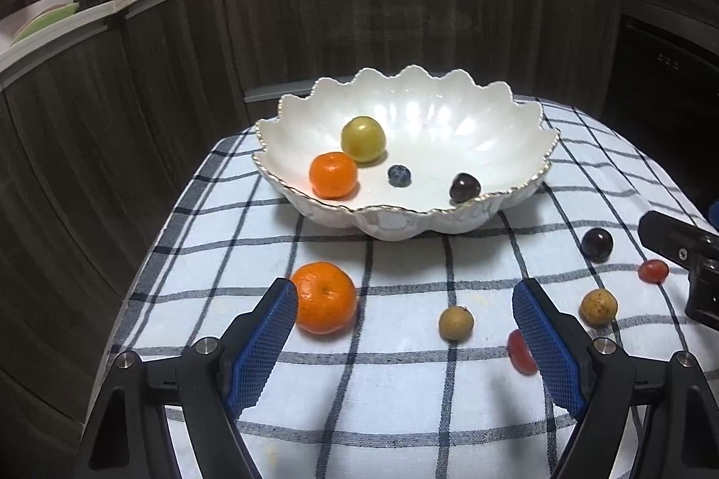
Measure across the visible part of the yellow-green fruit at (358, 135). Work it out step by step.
Actual size ≈ 4.7 cm
Edge pixels: (347, 123), (379, 156)
Size in pixels = sqrt((379 - 347)^2 + (156 - 123)^2) = 46 px
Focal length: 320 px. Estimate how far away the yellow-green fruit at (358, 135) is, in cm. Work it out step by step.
Depth = focal length * actual size / size in pixels = 320 * 4.7 / 46 = 32.7 cm
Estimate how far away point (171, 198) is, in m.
0.88
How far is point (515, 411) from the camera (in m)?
0.14
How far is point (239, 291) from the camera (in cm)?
21.1
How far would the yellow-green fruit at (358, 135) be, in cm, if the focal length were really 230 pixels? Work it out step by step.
Depth = focal length * actual size / size in pixels = 230 * 4.7 / 46 = 23.5 cm
